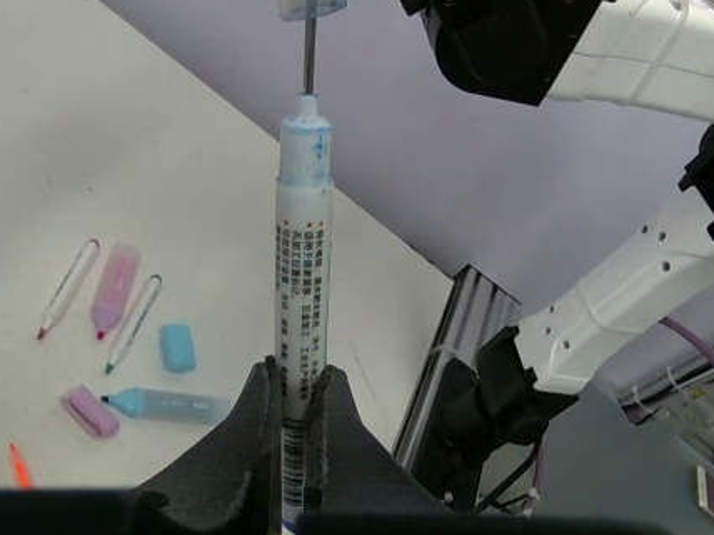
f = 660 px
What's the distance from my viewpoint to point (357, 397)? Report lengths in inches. Around 24.9 inches.
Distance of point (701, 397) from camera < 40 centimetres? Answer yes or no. No.
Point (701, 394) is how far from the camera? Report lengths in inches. Roughly 34.3 inches.
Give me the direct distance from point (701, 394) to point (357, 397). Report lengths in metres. 0.517 metres or so.
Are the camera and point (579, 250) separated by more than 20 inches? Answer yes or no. Yes.
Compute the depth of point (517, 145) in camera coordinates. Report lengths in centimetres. Close to 79.0 centimetres.
